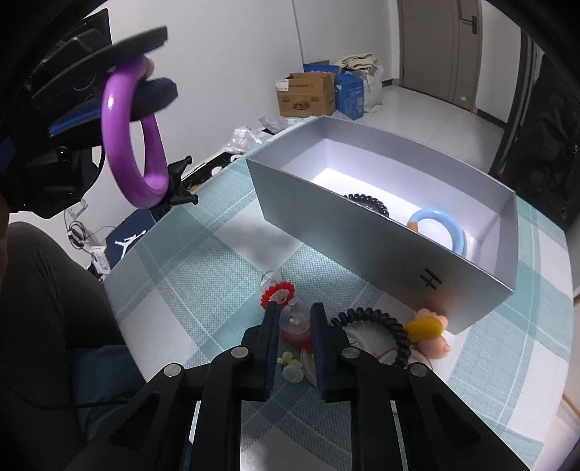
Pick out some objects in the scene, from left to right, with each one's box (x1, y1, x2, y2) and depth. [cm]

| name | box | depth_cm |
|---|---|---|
| blue box | [105, 209, 155, 269] | 72.3 |
| gray box | [247, 117, 518, 334] | 20.3 |
| brown cardboard box | [276, 72, 335, 117] | 89.1 |
| small yellow flower toy | [277, 351, 304, 383] | 11.3 |
| blue box | [303, 63, 364, 120] | 102.8 |
| black coiled hair tie | [330, 307, 411, 368] | 11.4 |
| black coiled hair tie | [343, 193, 389, 217] | 18.3 |
| white bag | [347, 64, 384, 113] | 103.6 |
| light blue ring | [407, 208, 466, 256] | 14.9 |

